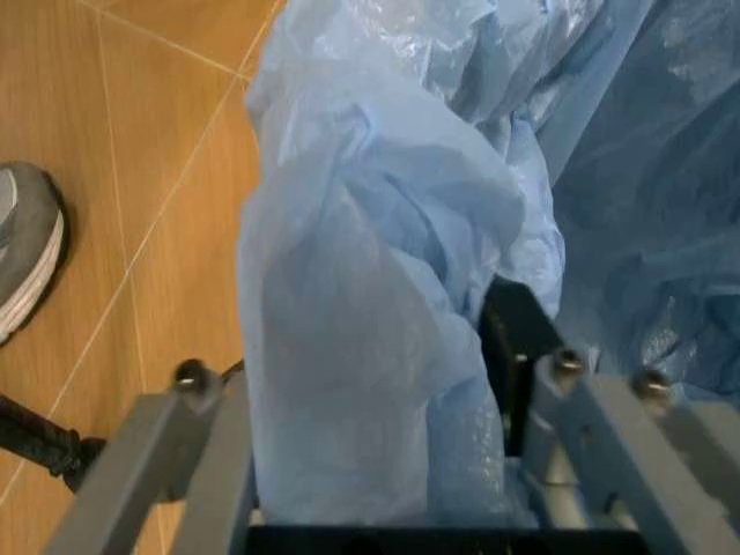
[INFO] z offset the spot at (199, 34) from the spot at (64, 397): 106 mm
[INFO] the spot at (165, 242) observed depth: 353 mm
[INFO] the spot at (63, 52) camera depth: 420 mm
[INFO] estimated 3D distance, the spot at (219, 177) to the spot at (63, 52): 235 mm
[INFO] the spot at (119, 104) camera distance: 397 mm
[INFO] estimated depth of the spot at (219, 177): 370 mm
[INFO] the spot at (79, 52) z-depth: 419 mm
